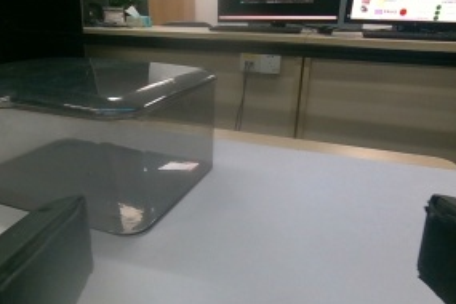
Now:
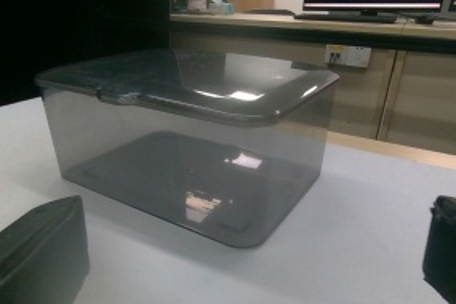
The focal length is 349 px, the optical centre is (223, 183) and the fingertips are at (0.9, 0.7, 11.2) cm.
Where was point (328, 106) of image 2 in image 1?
[210, 103]
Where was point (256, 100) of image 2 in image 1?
[129, 96]
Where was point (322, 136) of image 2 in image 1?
[208, 131]
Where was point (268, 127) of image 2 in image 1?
[138, 120]
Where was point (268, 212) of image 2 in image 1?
[152, 200]
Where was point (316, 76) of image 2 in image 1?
[194, 75]
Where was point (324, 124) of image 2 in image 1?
[208, 120]
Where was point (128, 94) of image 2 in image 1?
[3, 98]
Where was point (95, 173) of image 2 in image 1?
out of view
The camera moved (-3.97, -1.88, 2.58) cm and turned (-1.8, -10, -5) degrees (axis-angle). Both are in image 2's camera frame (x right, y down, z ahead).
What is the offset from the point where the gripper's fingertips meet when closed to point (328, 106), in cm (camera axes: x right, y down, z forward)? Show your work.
In image 1: (210, 103)
Lens distortion: small
With the camera's turn undone = (210, 103) rotated by (1.8, 10, 5) degrees = (279, 92)
Shift in x = 279 - 328 = -49 px
Pixels from centre = 279 - 223 = 56 px
Depth = (focal length * move right - pixels from centre * move ahead) / shift = (349 * (-3.97) - 56 * 2.58) / (-49) = (-1385.53 - 144.48) / (-49) = -1530.01 / (-49) = 31.2 cm
Right of the camera = (x - centre x) * depth / focal length = (328 - 223) * 31.2 / 349 = 9.4 cm
Down from the camera = (y - centre y) * depth / focal length = (106 - 183) * 31.2 / 349 = -6.9 cm
Offset = (right, down, depth) - fingertips = (9.4, -6.9, 31.2) - (0.9, 0.7, 11.2) = (8.5, -7.6, 20.0) cm
Between the fingers? no
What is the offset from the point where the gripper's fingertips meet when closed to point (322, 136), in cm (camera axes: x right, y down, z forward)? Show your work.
In image 1: (208, 131)
Lens distortion: small
With the camera's turn undone = (208, 131) rotated by (1.8, 10, 5) degrees = (274, 121)
Shift in x = 274 - 322 = -48 px
Pixels from centre = 274 - 223 = 51 px
Depth = (focal length * move right - pixels from centre * move ahead) / shift = (349 * (-3.97) - 51 * 2.58) / (-48) = (-1385.53 - 131.58) / (-48) = -1517.11 / (-48) = 31.6 cm
Right of the camera = (x - centre x) * depth / focal length = (322 - 223) * 31.6 / 349 = 9.0 cm
Down from the camera = (y - centre y) * depth / focal length = (136 - 183) * 31.6 / 349 = -4.3 cm
Offset = (right, down, depth) - fingertips = (9.0, -4.3, 31.6) - (0.9, 0.7, 11.2) = (8.1, -5.0, 20.4) cm
Between the fingers? no
